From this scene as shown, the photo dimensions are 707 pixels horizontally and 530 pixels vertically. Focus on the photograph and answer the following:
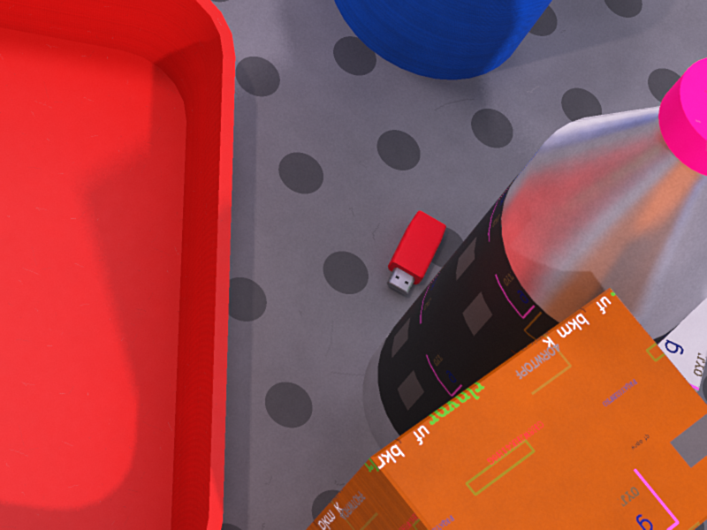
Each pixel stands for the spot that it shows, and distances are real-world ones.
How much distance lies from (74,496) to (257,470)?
63mm

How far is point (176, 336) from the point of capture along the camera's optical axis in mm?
771

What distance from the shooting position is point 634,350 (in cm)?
64.2

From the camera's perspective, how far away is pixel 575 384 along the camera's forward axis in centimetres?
63.0

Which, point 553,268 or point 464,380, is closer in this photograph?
point 553,268

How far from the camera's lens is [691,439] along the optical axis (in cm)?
63.5

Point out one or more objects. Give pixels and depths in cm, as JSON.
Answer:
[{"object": "plug", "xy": [414, 252], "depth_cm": 81.3}]

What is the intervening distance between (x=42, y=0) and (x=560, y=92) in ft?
0.658

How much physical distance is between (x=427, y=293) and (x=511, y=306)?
0.061 metres

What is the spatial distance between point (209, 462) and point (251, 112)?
16.3 centimetres

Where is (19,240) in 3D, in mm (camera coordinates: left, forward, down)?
(108, 767, -8)

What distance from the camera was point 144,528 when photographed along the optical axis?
736 millimetres

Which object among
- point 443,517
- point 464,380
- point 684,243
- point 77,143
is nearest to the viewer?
point 443,517

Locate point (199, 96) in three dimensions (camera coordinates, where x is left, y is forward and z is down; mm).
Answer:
(52, 797, -56)

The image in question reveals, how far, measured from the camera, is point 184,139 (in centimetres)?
80.6

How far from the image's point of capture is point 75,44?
2.654ft

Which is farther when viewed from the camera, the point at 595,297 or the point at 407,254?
the point at 407,254

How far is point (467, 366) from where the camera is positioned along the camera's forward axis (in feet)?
2.363
